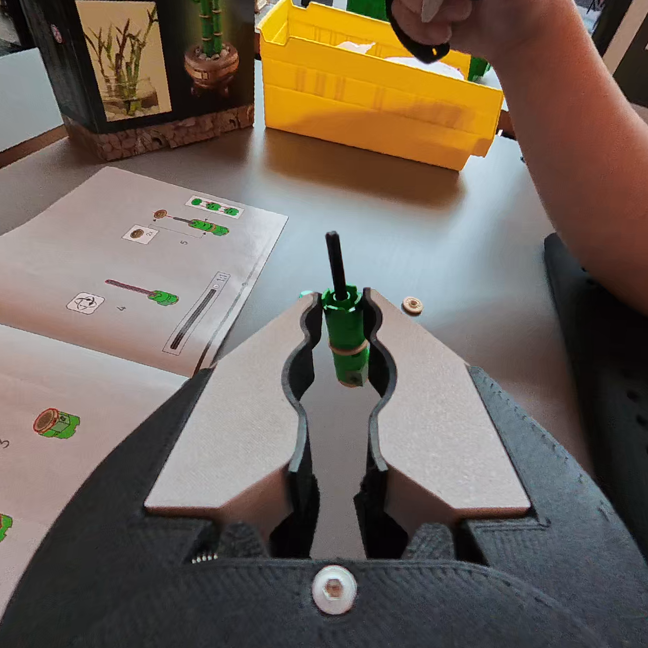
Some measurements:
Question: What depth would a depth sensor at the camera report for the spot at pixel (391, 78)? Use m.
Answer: Approx. 0.42 m

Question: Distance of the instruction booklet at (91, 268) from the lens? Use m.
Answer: Approx. 0.28 m

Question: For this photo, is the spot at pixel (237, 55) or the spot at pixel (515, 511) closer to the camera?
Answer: The spot at pixel (515, 511)

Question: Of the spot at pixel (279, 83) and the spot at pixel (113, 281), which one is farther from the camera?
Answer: The spot at pixel (279, 83)

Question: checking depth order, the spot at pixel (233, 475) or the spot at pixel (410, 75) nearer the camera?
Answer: The spot at pixel (233, 475)

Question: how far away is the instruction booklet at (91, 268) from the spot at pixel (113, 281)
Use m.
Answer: Approx. 0.02 m

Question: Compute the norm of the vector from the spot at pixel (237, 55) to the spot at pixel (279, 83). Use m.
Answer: Approx. 0.05 m

